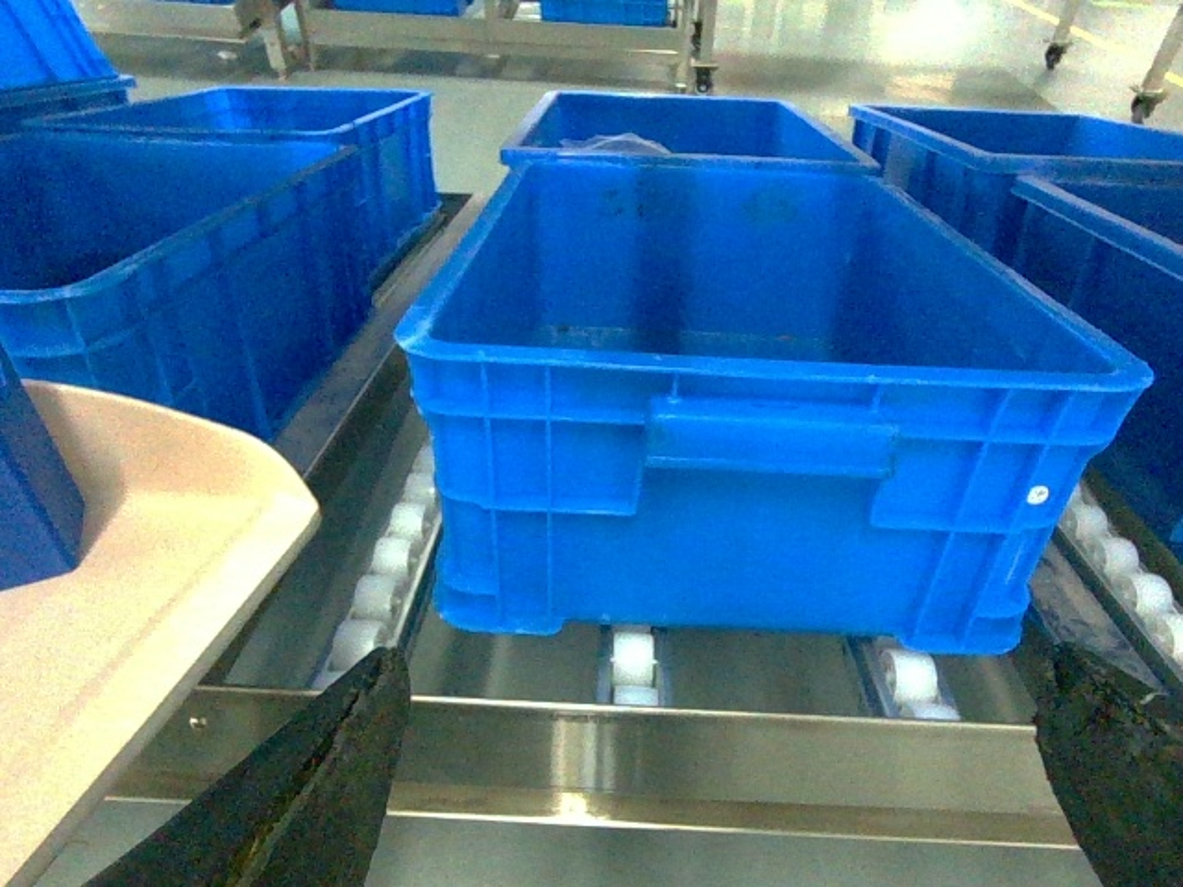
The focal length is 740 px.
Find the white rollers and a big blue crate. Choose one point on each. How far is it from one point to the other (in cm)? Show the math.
White rollers: at (629, 662), depth ≈ 39.7 cm
Big blue crate: at (758, 388), depth ≈ 30.7 cm
Difference across the image ≈ 14.8 cm
Depth difference = 39.7 - 30.7 = 9.0 cm
Straight-line distance = sqrt(difference across the image^2 + depth difference^2) = sqrt(14.8^2 + 9.0^2) = 17.3 cm
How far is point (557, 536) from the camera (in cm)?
36.5
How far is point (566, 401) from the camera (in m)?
0.32
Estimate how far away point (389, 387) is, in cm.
65.4
